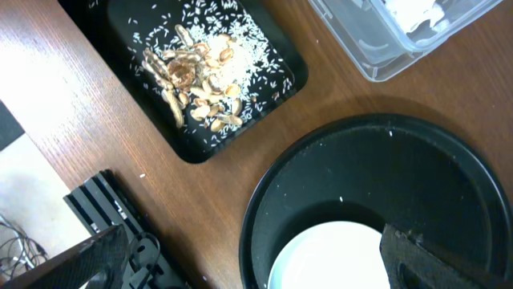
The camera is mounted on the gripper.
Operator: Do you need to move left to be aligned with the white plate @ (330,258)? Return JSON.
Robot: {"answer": false}
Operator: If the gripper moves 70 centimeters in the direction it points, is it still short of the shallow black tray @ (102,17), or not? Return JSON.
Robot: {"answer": false}
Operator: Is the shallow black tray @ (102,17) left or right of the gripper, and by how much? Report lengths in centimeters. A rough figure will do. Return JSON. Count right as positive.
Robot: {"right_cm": -20}
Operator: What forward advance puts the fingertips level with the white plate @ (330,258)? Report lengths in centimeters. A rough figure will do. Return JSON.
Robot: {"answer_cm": 18}
